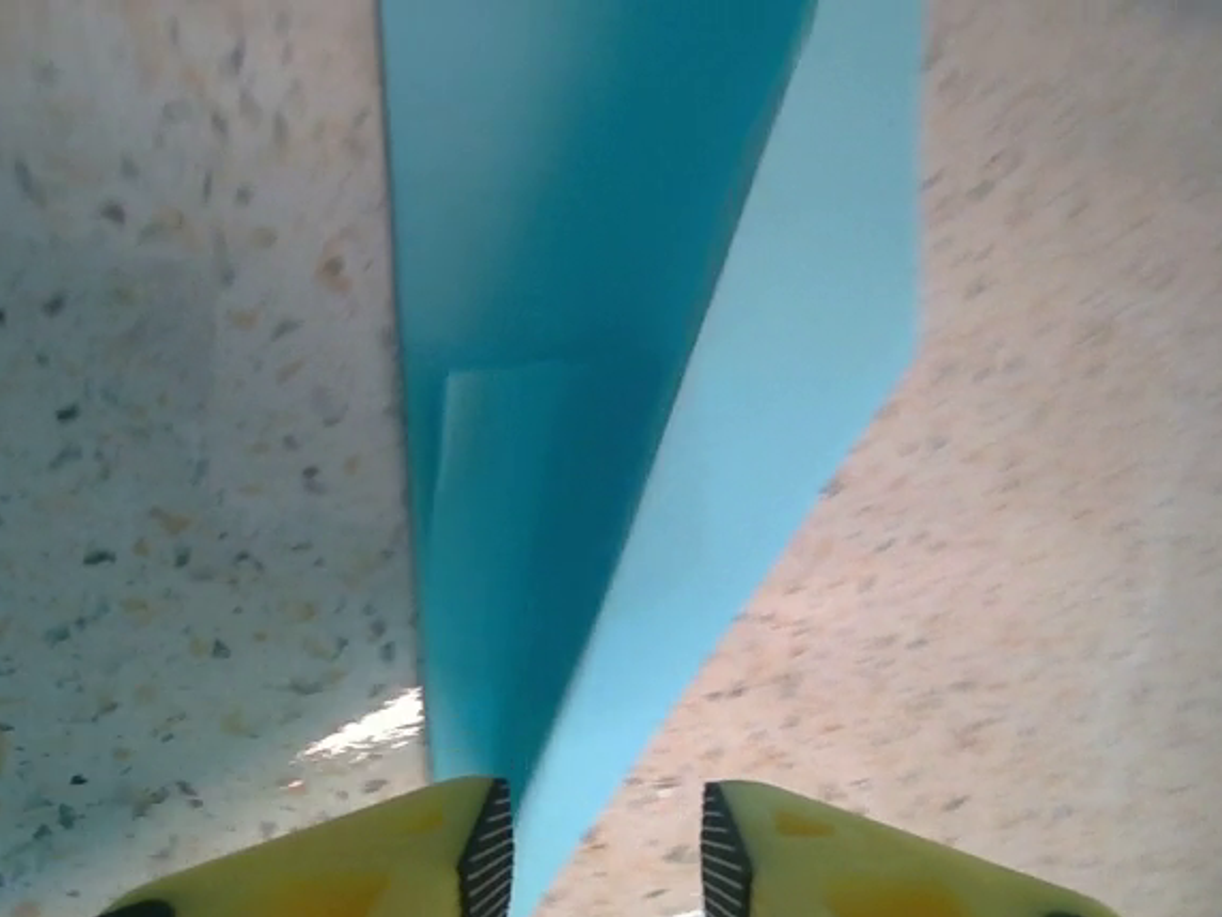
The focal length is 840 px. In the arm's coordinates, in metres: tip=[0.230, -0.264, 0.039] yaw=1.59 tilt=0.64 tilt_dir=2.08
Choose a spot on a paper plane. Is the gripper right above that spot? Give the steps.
Paper plane: pixel (618, 385)
Going straight down, the gripper lands at: (486, 715)
Gap right in the picture ≈ 0.022 m
Gap up in the picture ≈ 0.047 m
Picture right, in the arm's axes = (cos(yaw), sin(yaw)) = (cos(1.59), sin(1.59)) = (-0.019, 1.000)
Picture up, in the arm's axes = (-sin(yaw), cos(yaw)) = (-1.000, -0.019)
Move = gap right × picture right + gap up × picture up = 0.022 × (-0.019, 1.000) + 0.047 × (-1.000, -0.019) = (-0.047, 0.021) m
Goal = tip + move = (0.230, -0.264) + (-0.047, 0.021) = (0.183, -0.243) m
Distance to move = √((-0.047)² + 0.021²) = 0.051 m
Lined up (within 0.02 m)? 0.051 ≥ 0.02, so no
